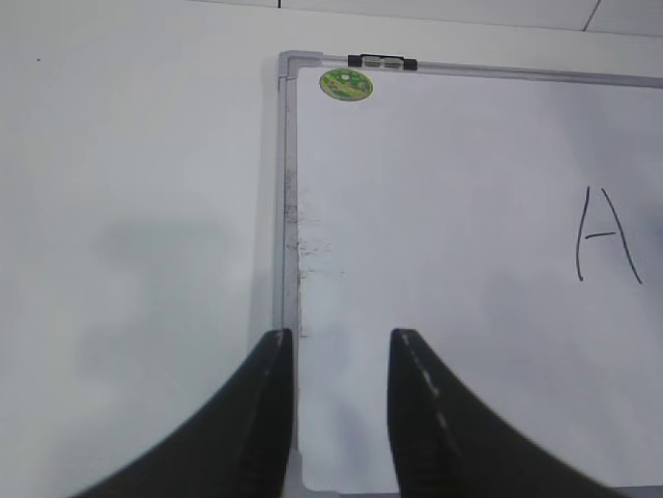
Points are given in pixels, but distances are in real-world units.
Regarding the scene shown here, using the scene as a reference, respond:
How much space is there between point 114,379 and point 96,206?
0.133m

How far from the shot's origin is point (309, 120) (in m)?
0.450

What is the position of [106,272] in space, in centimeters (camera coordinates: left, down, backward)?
(14.8, 2.6, -33.6)

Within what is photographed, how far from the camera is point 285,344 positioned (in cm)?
10.7

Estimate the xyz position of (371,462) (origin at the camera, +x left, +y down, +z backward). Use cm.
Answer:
(-2.1, 12.5, -27.9)

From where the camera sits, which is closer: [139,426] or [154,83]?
[139,426]

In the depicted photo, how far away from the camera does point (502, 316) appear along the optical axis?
0.349m

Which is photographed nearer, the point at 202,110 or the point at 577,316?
the point at 577,316

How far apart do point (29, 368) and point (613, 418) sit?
34.5cm

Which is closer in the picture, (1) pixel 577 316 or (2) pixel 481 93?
(1) pixel 577 316

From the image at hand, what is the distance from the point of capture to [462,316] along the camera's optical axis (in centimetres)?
34.4

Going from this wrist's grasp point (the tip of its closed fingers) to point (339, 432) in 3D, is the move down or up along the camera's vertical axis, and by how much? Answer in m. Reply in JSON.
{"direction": "down", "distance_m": 0.076}

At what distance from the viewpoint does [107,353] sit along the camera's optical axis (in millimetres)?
303

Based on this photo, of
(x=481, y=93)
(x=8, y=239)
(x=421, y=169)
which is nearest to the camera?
(x=8, y=239)

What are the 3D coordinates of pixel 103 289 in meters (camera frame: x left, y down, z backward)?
(0.146, 0.037, -0.328)

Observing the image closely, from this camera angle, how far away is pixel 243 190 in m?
0.396

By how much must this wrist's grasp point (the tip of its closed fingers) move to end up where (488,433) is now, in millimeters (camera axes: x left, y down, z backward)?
(-20, -6, 44)

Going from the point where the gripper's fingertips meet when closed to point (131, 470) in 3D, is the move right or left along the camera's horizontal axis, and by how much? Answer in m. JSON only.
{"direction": "left", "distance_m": 0.029}

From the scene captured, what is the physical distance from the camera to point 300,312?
13.00 inches

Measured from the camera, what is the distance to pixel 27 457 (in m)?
0.263

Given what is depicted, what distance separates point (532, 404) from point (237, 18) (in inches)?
17.99

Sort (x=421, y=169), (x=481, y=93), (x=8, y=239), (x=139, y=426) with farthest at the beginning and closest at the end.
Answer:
(x=481, y=93) > (x=421, y=169) > (x=8, y=239) > (x=139, y=426)

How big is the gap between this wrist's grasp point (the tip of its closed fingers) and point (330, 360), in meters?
0.198

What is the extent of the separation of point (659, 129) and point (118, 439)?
538mm

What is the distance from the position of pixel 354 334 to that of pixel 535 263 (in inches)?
6.06

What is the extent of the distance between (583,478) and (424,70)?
1.654ft

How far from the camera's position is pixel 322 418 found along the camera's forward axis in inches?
11.42
